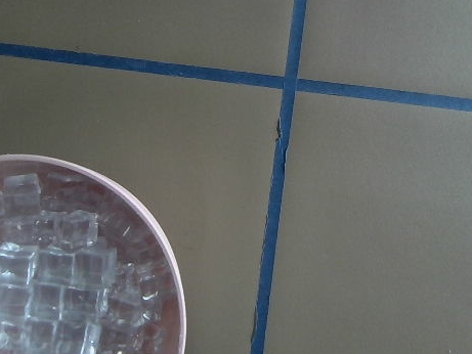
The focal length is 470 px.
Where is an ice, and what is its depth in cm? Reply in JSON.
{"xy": [12, 260], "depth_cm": 31.6}
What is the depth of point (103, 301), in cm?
31.9
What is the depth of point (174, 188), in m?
0.378
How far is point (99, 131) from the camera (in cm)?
37.9
